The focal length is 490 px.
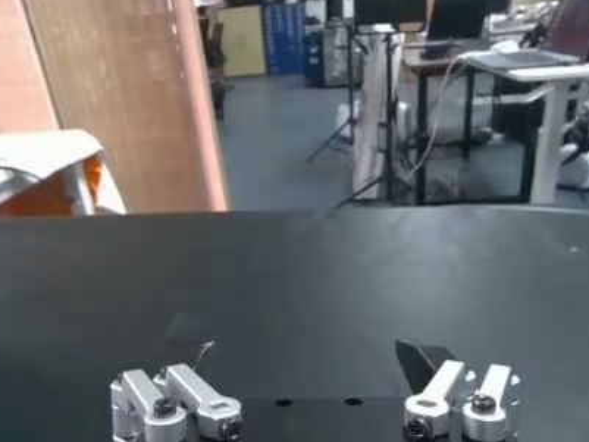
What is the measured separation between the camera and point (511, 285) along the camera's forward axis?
1.404 feet

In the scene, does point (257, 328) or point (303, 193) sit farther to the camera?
point (303, 193)

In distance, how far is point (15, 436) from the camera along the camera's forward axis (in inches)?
12.49

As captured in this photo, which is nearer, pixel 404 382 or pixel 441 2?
pixel 404 382

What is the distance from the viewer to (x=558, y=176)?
2631 mm

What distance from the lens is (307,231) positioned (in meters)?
0.56

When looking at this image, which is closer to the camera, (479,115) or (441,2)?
(441,2)

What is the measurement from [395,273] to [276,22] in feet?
20.75

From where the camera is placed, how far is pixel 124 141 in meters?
1.91

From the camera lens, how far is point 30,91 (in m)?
1.83

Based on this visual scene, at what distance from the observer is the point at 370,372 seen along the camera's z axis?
345 mm

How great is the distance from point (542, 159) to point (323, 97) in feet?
13.22

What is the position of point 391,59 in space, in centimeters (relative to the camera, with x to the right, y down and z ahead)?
(42.3, -70.6, 214.6)

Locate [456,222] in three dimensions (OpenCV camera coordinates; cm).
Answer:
(18.2, 0.2, 54.8)

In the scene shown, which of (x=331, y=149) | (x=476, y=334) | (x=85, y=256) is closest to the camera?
(x=476, y=334)

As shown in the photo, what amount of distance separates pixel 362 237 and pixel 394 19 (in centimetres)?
173.7

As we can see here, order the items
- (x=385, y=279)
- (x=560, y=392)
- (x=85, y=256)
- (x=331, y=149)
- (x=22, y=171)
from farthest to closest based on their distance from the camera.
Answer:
(x=331, y=149) → (x=22, y=171) → (x=85, y=256) → (x=385, y=279) → (x=560, y=392)

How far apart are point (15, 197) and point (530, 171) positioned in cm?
207.7

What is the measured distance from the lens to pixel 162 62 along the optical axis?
1.87m

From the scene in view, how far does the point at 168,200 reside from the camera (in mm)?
2063

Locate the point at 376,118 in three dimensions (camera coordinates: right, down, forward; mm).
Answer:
(421, -526, 2509)

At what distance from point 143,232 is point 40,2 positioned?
4.807 ft

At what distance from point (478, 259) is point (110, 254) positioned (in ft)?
1.31
